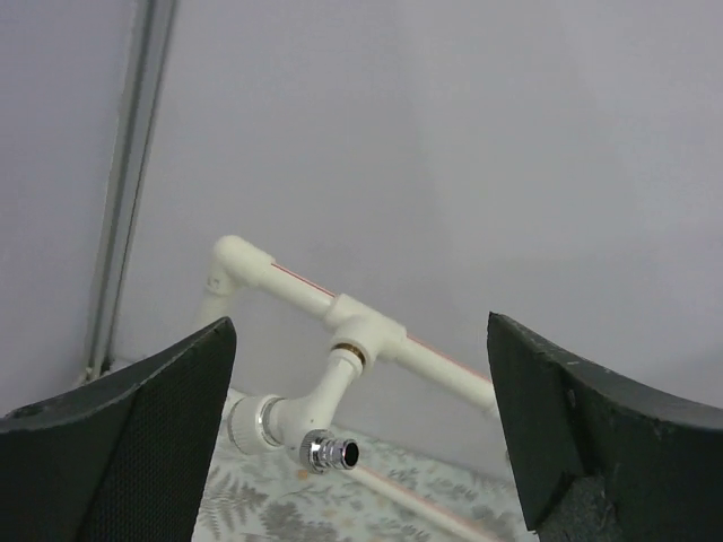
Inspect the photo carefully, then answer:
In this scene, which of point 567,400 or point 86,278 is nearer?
point 567,400

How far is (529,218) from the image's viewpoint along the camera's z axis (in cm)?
57.5

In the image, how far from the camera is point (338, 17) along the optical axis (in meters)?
0.471

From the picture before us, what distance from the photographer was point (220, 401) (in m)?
0.133

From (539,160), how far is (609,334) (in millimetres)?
302

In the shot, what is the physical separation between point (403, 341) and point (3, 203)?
14.19 inches

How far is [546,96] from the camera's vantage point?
504mm

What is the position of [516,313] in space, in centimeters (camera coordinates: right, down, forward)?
(21.7, 6.0, 64.6)

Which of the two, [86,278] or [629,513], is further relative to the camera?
[86,278]

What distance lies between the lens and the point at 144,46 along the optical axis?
0.466 metres

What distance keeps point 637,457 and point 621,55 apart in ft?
1.793

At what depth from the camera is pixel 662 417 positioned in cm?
6.7

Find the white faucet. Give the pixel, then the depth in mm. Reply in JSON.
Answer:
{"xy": [296, 412], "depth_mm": 270}

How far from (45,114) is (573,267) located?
0.621m

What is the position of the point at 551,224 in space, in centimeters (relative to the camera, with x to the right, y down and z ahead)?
(24.0, -6.3, 57.8)

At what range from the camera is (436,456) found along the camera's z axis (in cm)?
80.0

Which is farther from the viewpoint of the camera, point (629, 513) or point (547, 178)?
point (547, 178)

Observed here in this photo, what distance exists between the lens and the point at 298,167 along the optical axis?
550 millimetres
